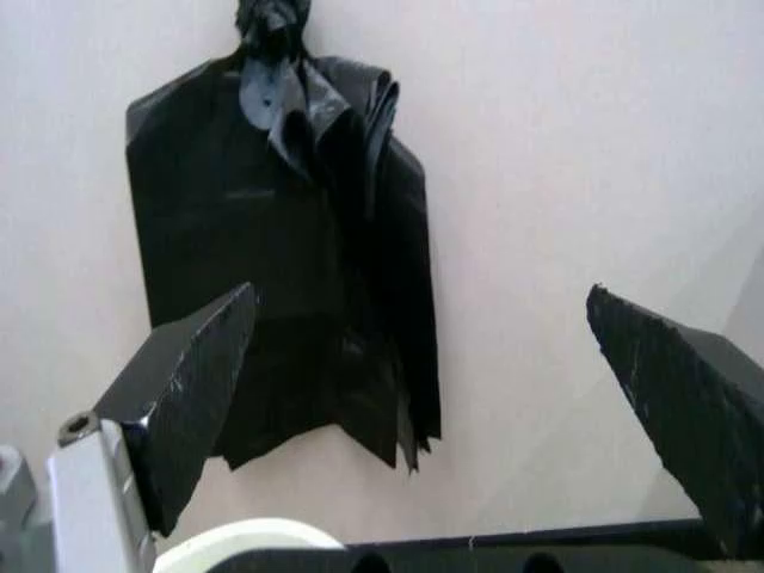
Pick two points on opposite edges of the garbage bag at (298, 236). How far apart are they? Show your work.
Actual span ≈ 30.0 cm
Edges: (140, 248), (426, 227)
Span in pixels = √((426 - 140)² + (248 - 227)²) = 287 px
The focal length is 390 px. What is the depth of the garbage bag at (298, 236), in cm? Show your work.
Distance from the camera = focal length × actual span / span in pixels = 390 × 30.0 / 287 = 40.8 cm
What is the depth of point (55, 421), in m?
0.575
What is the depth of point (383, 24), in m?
0.416
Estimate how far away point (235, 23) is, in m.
0.400
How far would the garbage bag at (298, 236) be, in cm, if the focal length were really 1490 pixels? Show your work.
Distance from the camera = focal length × actual span / span in pixels = 1490 × 30.0 / 287 = 155.7 cm
